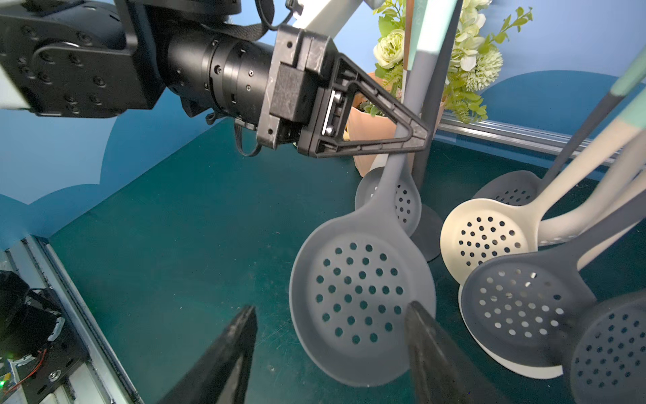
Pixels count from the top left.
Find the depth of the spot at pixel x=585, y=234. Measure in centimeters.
18.0 cm
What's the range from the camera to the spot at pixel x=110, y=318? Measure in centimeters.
40.0 cm
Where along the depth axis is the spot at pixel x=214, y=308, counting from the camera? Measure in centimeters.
39.0 cm
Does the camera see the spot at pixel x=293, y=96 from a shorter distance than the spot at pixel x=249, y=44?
yes
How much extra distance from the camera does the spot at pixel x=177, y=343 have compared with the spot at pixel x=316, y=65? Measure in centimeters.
22.5 cm
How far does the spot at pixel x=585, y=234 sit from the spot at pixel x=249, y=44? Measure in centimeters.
29.6 cm
